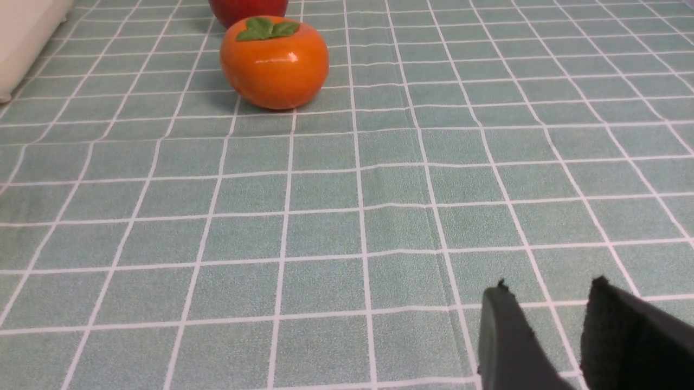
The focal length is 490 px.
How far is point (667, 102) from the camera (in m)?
0.412
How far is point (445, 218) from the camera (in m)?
0.320
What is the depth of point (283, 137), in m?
0.393
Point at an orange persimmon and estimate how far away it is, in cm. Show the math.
Location: (273, 52)
Edges: (221, 62), (328, 62)
Size in pixels = 328 - 221 = 107 px
Physical size ≈ 8.4 cm
Distance = focal length · physical size / size in pixels = 490 · 8.4 / 107 = 38.5 cm
